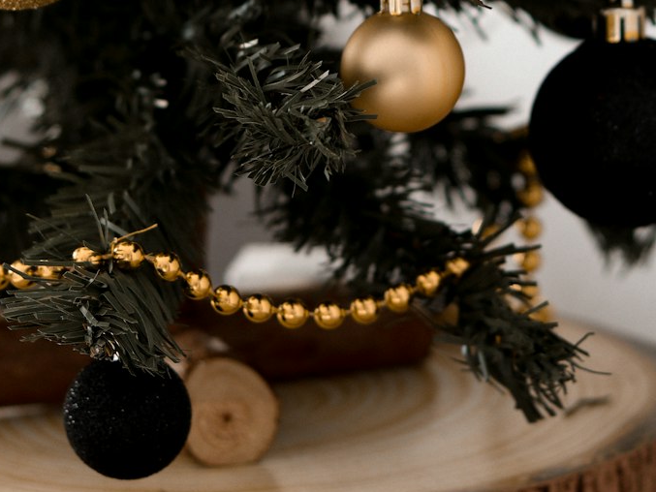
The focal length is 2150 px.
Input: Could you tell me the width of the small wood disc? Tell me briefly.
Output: It's about 3.8 cm across.
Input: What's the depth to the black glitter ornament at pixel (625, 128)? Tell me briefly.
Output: Estimated at 67.0 cm.
